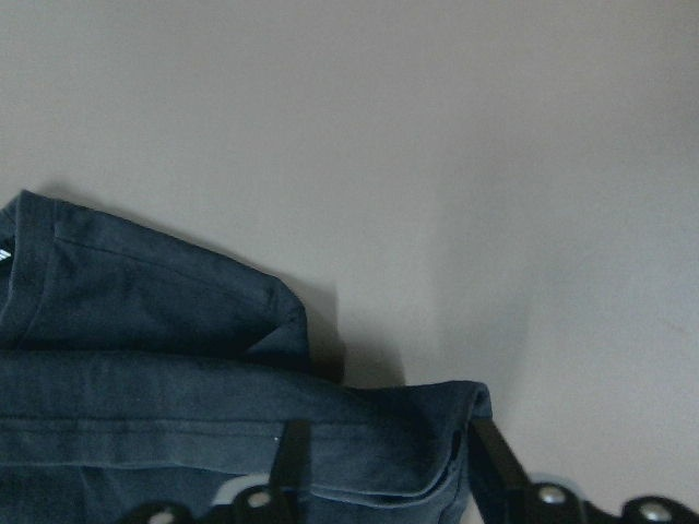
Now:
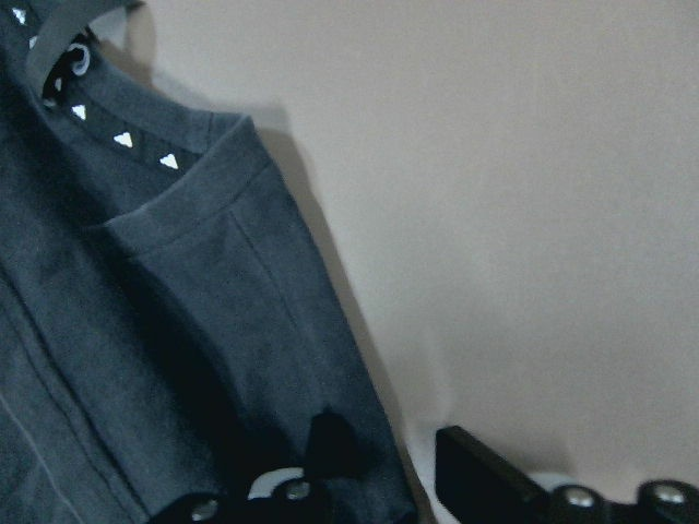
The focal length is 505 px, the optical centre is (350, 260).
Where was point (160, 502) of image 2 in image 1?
out of view
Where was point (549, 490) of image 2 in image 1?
on the gripper
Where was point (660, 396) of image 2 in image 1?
out of view
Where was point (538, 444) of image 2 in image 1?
out of view
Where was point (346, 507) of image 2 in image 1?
out of view
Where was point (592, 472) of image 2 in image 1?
out of view
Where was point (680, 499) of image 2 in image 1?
on the gripper
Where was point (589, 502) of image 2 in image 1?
on the gripper
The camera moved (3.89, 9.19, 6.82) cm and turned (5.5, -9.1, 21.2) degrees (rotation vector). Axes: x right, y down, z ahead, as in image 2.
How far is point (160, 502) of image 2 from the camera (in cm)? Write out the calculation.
Match in image 1: out of view, so can't triangulate
Depth ≈ 14.9 cm
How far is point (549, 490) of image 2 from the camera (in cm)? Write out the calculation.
Match in image 1: it moves with the camera, so can't triangulate
Depth ≈ 10.6 cm
